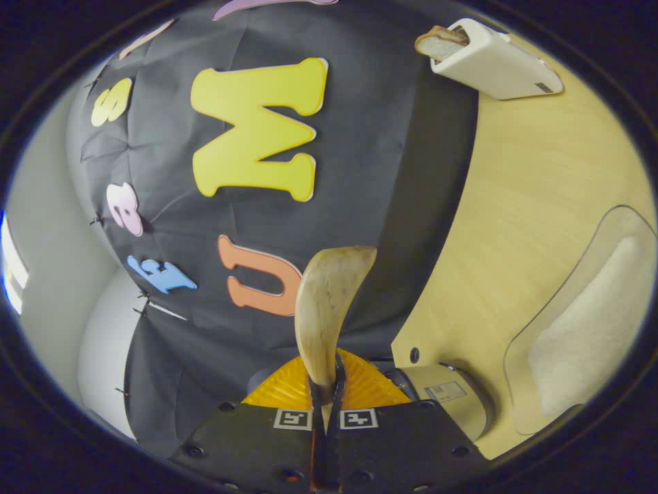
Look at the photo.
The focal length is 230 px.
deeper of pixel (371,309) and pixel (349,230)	pixel (371,309)
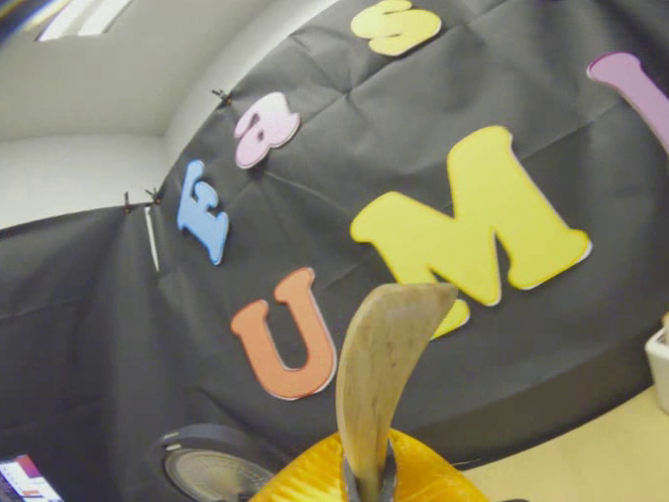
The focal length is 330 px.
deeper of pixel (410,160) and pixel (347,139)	pixel (347,139)
